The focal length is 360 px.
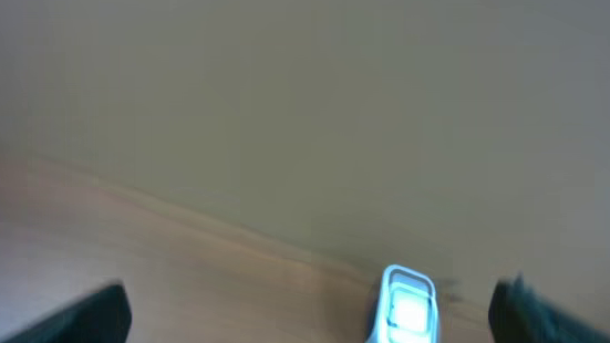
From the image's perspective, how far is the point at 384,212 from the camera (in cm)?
55.5

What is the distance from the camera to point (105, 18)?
0.423 metres

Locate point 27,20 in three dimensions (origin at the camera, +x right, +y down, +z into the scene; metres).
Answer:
(-0.335, -0.182, 0.437)

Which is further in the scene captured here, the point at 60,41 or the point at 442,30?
the point at 60,41

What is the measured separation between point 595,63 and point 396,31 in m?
0.216

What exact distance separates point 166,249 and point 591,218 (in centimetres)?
62.5

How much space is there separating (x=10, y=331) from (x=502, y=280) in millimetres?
703

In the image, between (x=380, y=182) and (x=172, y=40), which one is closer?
(x=172, y=40)

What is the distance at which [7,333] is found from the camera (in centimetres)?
39.9

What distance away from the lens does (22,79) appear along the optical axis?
0.488 m

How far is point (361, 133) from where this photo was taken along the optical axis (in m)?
0.476

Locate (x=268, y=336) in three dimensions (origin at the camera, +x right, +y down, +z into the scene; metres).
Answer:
(-0.050, 0.228, 0.492)

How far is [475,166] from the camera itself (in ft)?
1.580

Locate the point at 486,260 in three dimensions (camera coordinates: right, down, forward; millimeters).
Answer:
(303, 148, 588)

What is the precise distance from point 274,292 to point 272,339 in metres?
0.070

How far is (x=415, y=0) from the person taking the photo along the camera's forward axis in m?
0.367

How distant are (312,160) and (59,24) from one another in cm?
35.6

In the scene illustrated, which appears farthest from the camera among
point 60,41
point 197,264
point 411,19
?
point 197,264

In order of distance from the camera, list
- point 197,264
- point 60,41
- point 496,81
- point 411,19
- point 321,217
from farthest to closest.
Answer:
point 321,217 > point 197,264 > point 60,41 > point 496,81 > point 411,19

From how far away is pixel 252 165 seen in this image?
1.745 feet

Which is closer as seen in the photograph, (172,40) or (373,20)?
(373,20)

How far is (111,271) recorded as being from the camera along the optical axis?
48.8 centimetres

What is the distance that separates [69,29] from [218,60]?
185 mm
